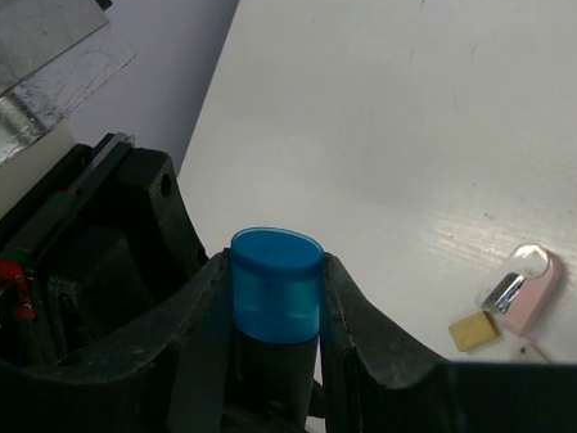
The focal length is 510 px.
Seen from the camera, which is farther off, the spot at (469, 64) or the spot at (85, 64)? Answer: spot at (469, 64)
Need depth of the spot at (449, 86) from the camera. Report lengths in inches. Round it. Just the number. Answer: 18
the depth at the spot at (377, 230)? Report lengths in inches. Round it. Just the number. Answer: 19
Depth check: which is nearer the camera, the spot at (63, 81) or the spot at (431, 216)? Answer: spot at (63, 81)
